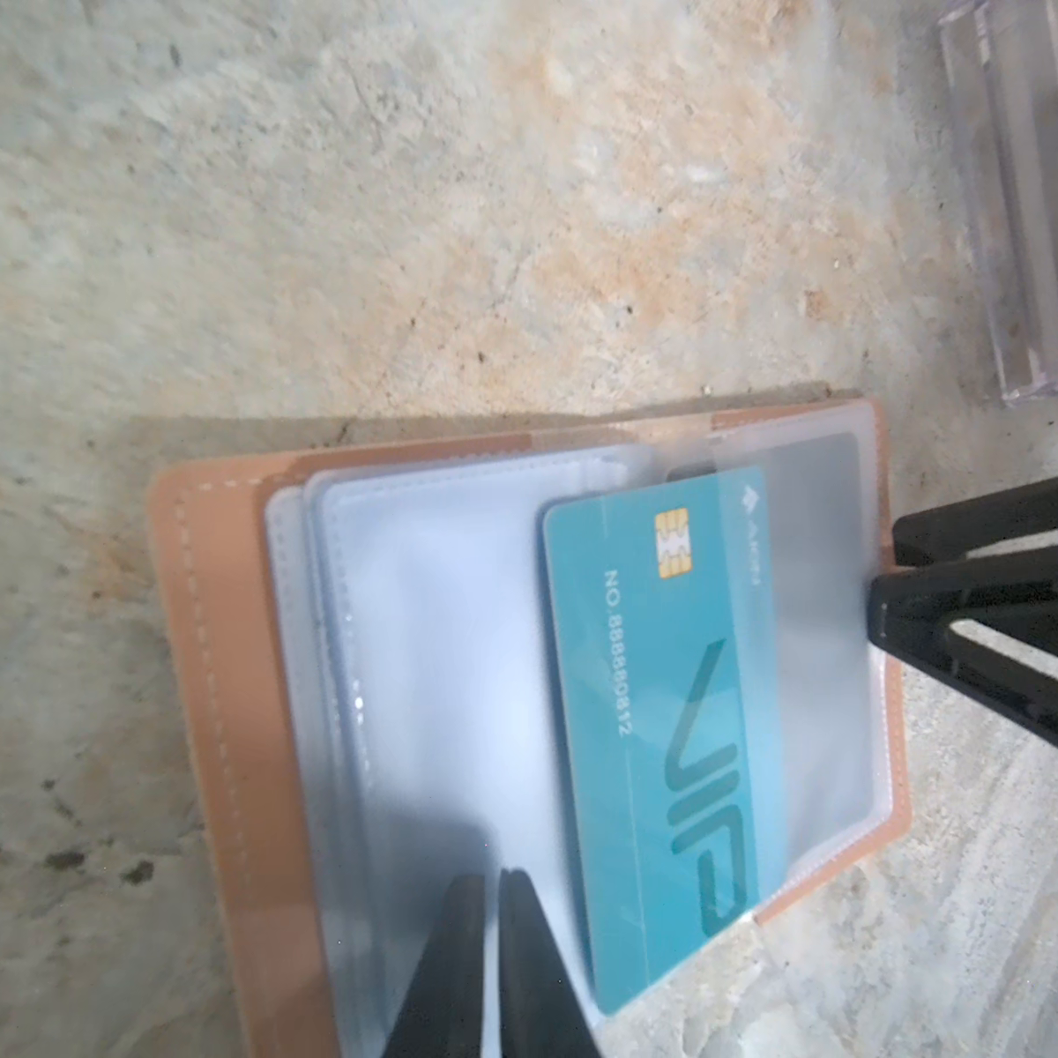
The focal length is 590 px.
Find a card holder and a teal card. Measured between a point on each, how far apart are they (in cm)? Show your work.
Card holder: pixel (214, 642), depth ≈ 7.8 cm
Teal card: pixel (663, 697), depth ≈ 10.6 cm
Offset across the image ≈ 6.9 cm
Depth offset = 10.6 - 7.8 = 2.8 cm
Distance = sqrt(offset across the image^2 + depth offset^2) = sqrt(6.9^2 + 2.8^2) = 7.4 cm
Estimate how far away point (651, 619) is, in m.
0.10
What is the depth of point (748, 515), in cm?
11.6
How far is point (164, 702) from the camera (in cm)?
7.8
